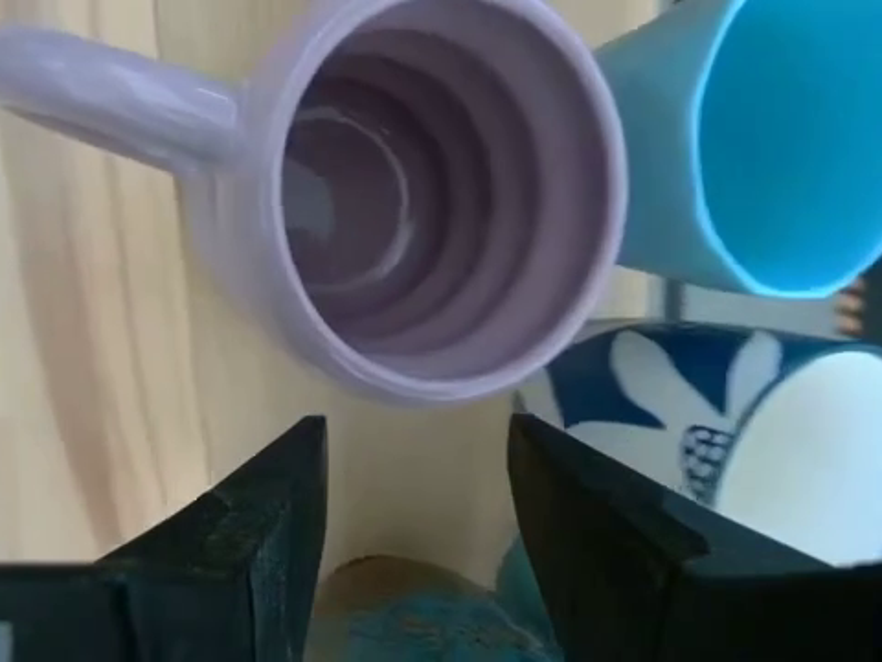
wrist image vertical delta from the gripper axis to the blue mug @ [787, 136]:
2 inches up
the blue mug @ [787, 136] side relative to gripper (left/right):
Right
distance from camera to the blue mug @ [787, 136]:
7 inches
